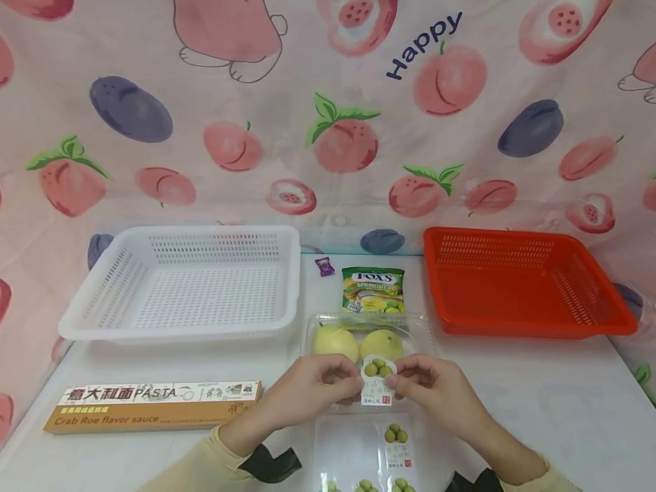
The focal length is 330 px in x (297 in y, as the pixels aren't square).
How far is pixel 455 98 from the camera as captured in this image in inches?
18.44

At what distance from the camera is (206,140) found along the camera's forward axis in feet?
1.79

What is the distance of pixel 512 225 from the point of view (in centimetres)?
67.2

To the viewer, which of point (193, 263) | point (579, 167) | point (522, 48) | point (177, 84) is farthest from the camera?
point (193, 263)

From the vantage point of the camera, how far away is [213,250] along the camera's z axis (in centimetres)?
72.8

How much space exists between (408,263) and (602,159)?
0.43 metres

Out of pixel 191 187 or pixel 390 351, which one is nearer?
pixel 390 351

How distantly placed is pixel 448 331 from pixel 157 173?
62.4cm

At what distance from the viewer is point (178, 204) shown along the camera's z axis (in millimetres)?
672

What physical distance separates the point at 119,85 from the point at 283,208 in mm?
312

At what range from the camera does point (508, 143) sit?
52.6cm

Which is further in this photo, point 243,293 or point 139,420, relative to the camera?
point 243,293

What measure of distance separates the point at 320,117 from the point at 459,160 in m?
0.25

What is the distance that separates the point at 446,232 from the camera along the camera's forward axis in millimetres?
691

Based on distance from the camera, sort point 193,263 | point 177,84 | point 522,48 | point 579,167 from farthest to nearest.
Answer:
point 193,263 > point 579,167 > point 177,84 > point 522,48

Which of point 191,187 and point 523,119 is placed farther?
point 191,187

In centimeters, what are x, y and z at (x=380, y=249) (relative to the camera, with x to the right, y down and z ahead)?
(12.4, 1.0, 75.5)

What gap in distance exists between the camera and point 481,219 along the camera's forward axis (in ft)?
2.20

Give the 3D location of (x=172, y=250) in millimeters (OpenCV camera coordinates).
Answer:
(-325, 12, 733)

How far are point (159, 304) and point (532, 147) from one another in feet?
2.48

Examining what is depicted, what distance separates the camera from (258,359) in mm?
581

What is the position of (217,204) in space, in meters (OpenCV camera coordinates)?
(-0.211, -0.089, 0.661)

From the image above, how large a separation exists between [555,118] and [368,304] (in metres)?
0.47
